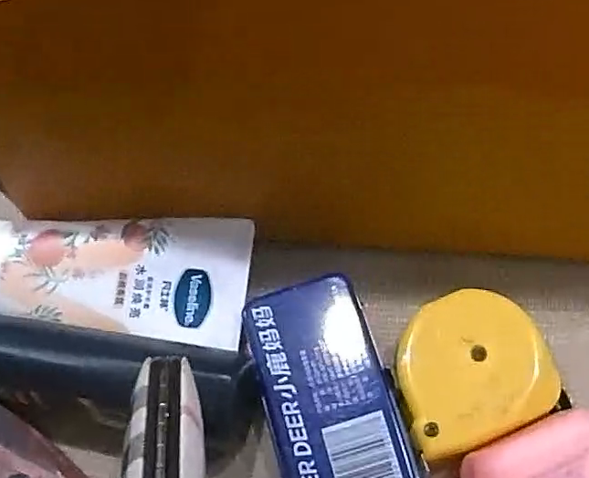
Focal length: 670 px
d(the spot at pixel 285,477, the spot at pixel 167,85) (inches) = 4.6
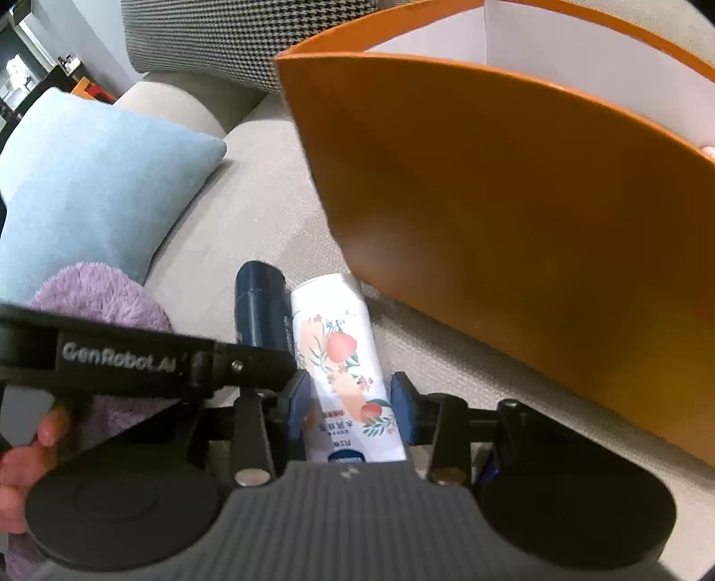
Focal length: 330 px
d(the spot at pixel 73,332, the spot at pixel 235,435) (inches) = 1.9
